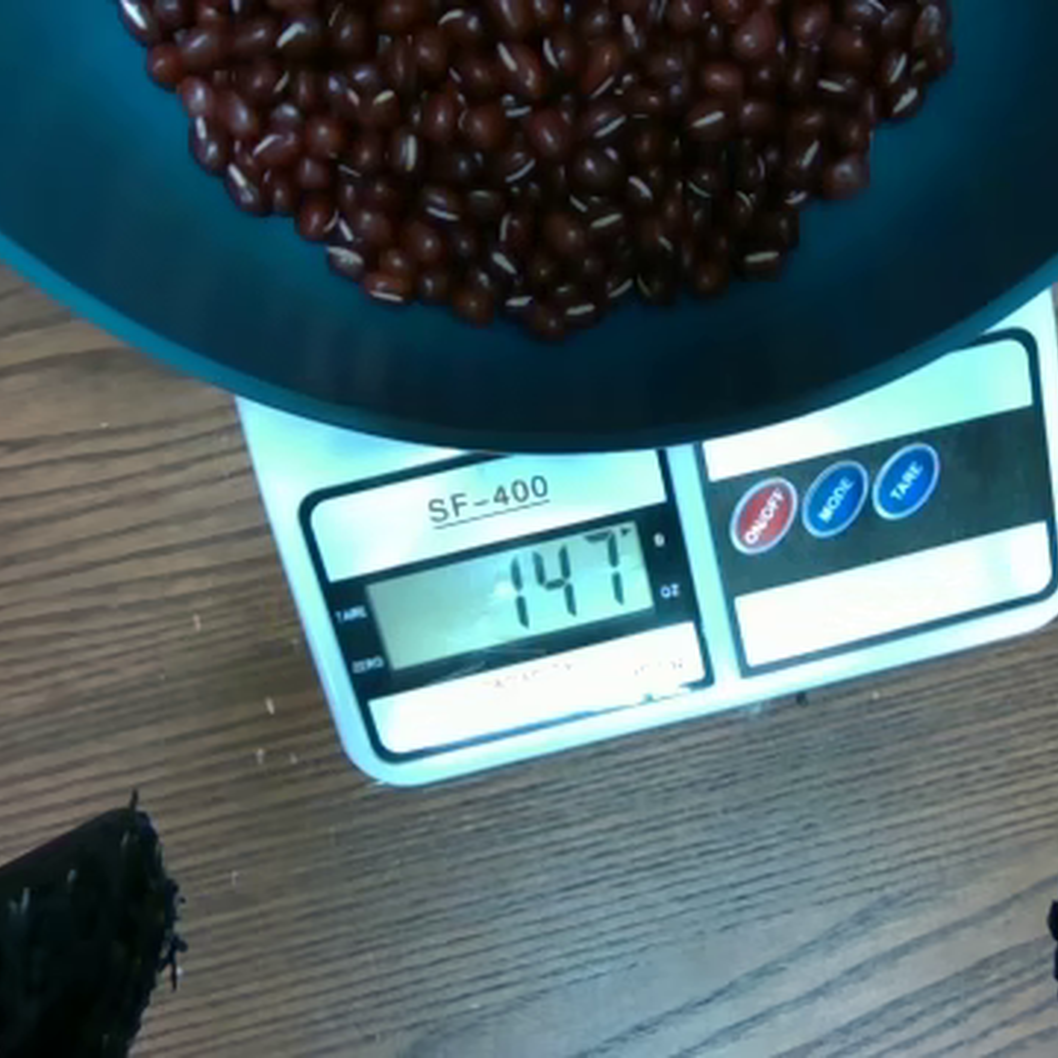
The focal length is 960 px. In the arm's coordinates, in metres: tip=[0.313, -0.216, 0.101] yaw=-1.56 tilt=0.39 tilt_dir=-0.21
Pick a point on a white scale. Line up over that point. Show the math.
White scale: pixel (559, 601)
Going straight down, the gripper lands at: (591, 665)
Offset right in the image ≈ -0.007 m
Offset up in the image ≈ 0.013 m
Image right, in the arm's axes = (cos(yaw), sin(yaw)) = (cos(-1.56), sin(-1.56)) = (0.011, -1.000)
Image up, in the arm's axes = (-sin(yaw), cos(yaw)) = (1.000, 0.011)
Move = offset right · image right + offset up · image up = -0.007 · (0.011, -1.000) + 0.013 · (1.000, 0.011) = (0.013, 0.007) m
Goal = tip + move = (0.313, -0.216) + (0.013, 0.007) = (0.326, -0.209) m
Distance to move = √(0.013² + 0.007²) = 0.015 m
Already lined up (within 0.02 m)? 0.015 < 0.02, so yes
